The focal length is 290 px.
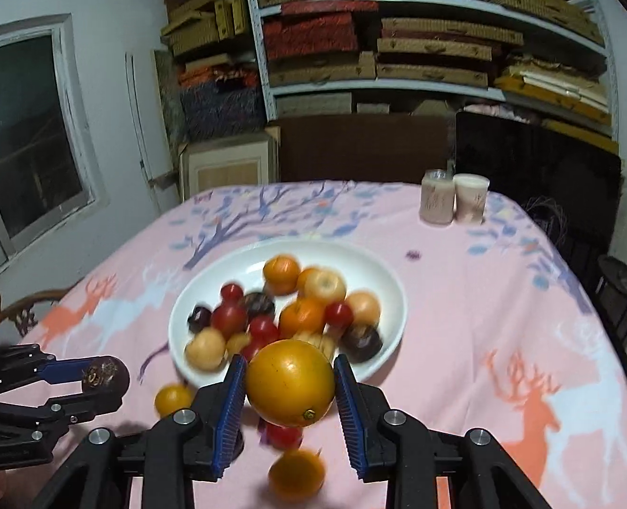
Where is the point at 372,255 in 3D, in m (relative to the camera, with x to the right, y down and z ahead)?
(0.073, 0.001, 0.359)

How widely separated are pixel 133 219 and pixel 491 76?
1.989 metres

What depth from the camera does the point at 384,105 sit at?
50.02 inches

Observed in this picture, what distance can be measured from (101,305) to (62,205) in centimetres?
116.1

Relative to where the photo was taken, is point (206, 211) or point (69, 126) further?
point (69, 126)

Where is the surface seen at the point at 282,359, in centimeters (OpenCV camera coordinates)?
(-1.1, 3.9, 10.3)

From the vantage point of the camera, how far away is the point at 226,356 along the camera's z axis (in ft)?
0.854

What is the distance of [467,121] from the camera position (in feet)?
3.426

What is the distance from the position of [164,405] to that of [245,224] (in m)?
0.405

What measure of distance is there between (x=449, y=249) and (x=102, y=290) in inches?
22.80

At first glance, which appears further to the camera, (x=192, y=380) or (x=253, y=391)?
(x=192, y=380)

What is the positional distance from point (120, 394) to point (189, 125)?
6.062 feet

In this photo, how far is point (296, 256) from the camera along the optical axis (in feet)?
1.323

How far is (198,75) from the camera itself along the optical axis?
56.65 inches

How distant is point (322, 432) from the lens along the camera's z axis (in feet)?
0.663

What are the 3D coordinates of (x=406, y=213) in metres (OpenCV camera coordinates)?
(0.184, -0.083, 0.554)

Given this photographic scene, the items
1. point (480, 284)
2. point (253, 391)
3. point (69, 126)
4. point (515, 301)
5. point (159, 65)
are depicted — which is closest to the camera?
point (253, 391)

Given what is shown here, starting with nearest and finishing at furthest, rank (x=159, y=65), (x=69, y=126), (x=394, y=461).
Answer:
(x=394, y=461), (x=69, y=126), (x=159, y=65)

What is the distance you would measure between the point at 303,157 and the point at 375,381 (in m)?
1.338

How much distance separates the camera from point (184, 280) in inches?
16.34

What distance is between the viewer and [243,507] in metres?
0.145

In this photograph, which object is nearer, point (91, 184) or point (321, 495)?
point (321, 495)

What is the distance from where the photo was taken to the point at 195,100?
4.981 ft
